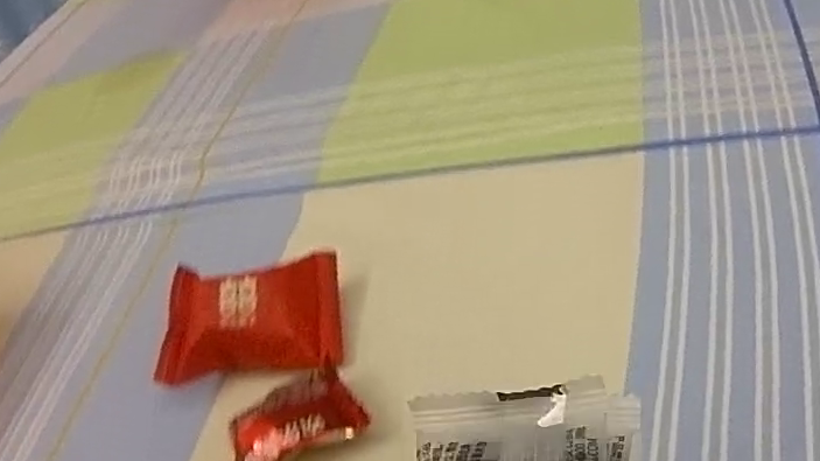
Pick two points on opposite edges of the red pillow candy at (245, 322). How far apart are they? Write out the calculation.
Real span ≈ 3.4 cm
Endpoints: (240, 274), (251, 370)
Span in pixels = √((251 - 240)² + (370 - 274)²) = 97 px
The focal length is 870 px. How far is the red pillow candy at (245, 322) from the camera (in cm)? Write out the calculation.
Depth = focal length · real span / span in pixels = 870 · 3.4 / 97 = 30.5 cm
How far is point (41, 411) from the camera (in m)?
0.326
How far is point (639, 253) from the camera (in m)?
0.299
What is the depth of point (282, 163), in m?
0.397
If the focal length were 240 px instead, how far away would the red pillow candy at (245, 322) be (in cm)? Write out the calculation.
Depth = focal length · real span / span in pixels = 240 · 3.4 / 97 = 8.4 cm
